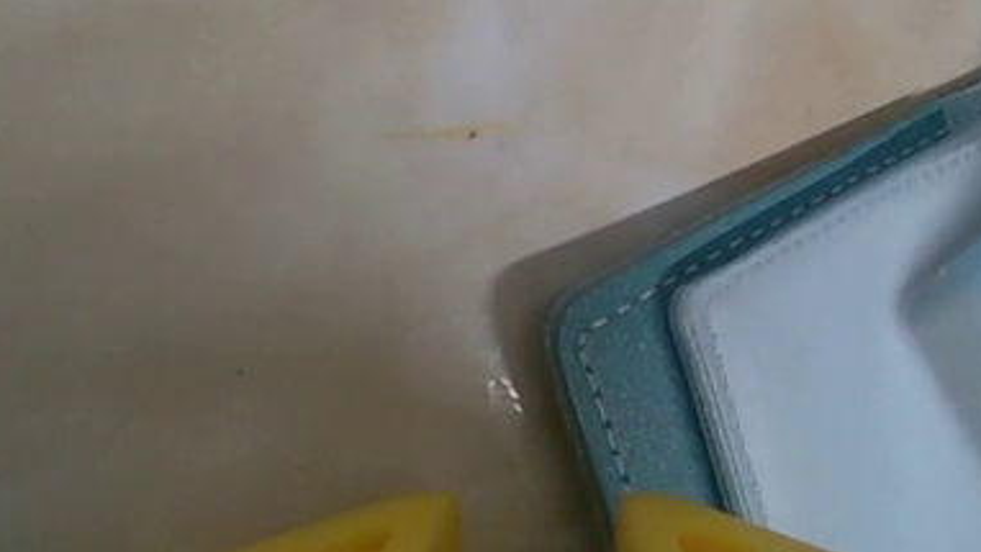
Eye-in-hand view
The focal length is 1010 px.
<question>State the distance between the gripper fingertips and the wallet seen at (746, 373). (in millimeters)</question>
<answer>26</answer>
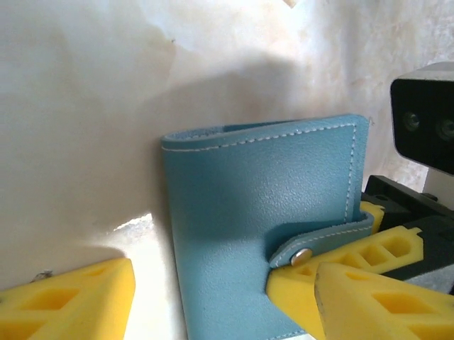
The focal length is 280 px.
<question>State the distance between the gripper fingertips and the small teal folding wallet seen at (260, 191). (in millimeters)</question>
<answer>30</answer>
